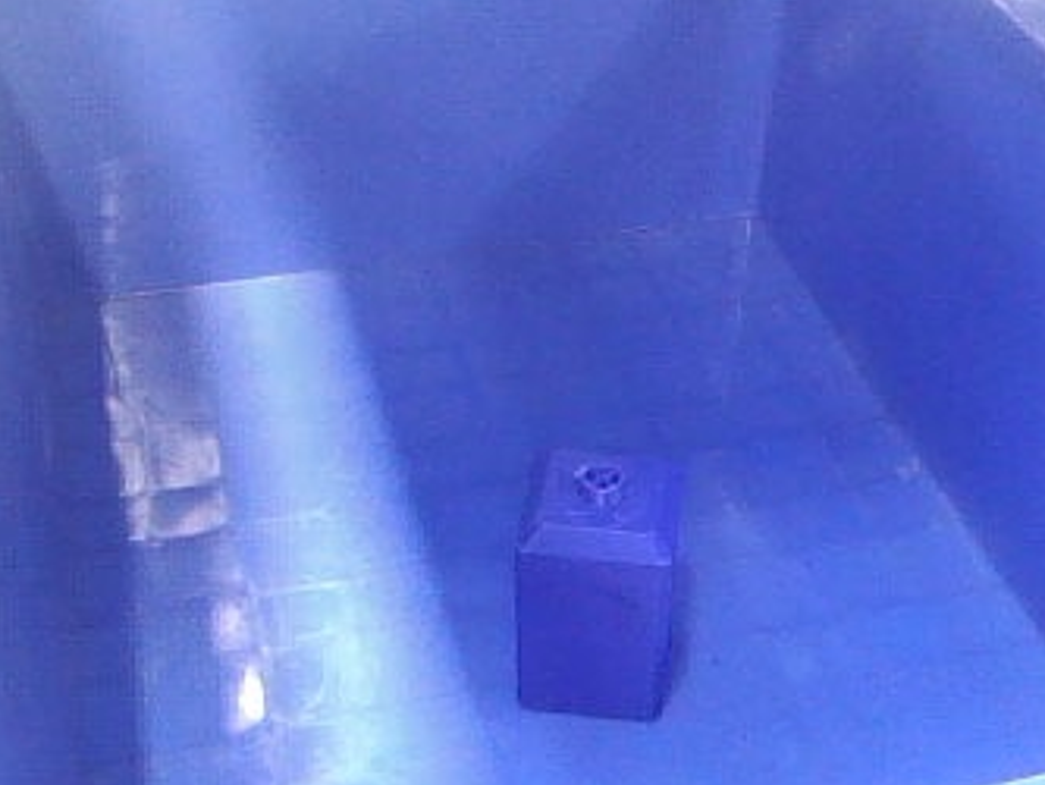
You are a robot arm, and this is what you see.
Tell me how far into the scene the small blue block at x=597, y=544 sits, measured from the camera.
Looks like 17.0 in.
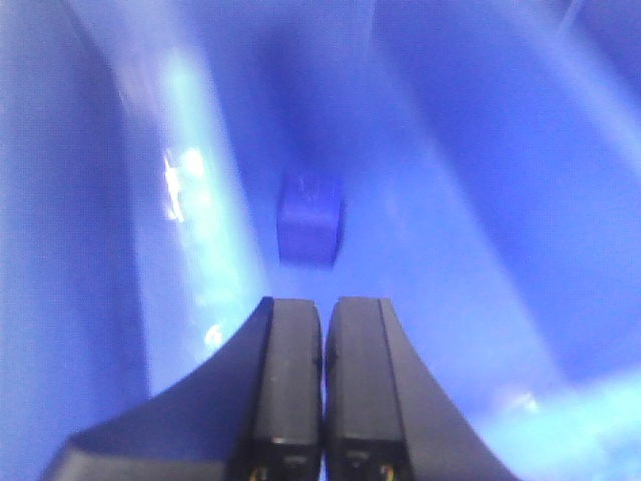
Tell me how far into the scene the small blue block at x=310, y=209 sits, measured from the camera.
Looks like 13.6 in.
